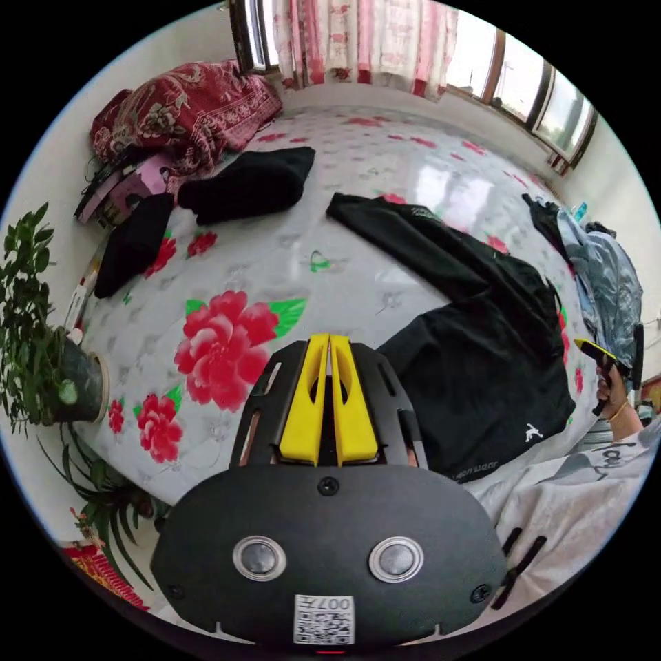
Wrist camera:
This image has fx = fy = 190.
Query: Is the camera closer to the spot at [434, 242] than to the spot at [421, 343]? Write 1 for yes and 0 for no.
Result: 0
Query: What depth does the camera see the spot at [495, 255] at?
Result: 0.318 metres
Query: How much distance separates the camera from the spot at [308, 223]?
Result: 0.351 metres
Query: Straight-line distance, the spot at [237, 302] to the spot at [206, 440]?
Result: 0.224 metres
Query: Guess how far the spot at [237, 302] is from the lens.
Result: 0.294 metres
